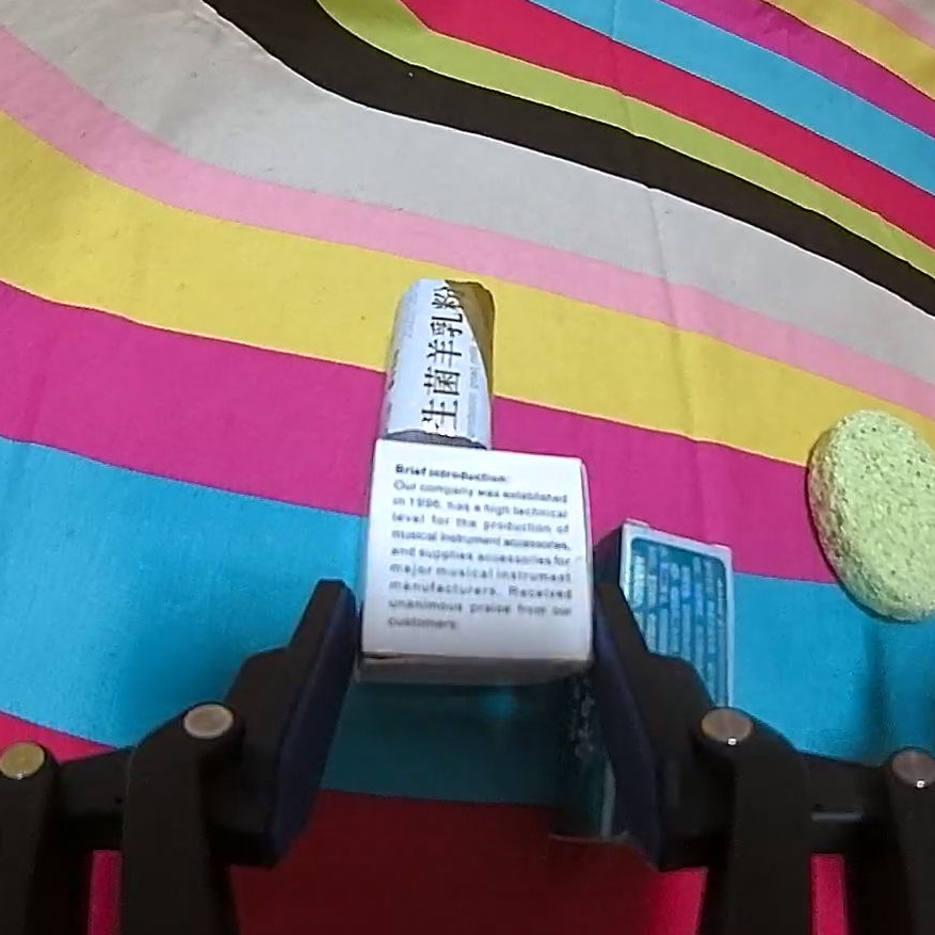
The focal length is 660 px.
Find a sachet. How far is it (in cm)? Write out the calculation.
Location: (441, 372)
Edge pixels: (390, 357), (491, 366)
Apparent span = sqrt((491 - 390)^2 + (366 - 357)^2) = 101 px
True span ≈ 2.3 cm
Distance from the camera = focal length * true span / apparent span = 660 * 2.3 / 101 = 15.0 cm
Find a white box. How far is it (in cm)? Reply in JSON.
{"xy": [476, 560], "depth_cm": 10.8}
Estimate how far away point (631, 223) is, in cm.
24.1
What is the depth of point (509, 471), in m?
0.118
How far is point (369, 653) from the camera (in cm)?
10.0
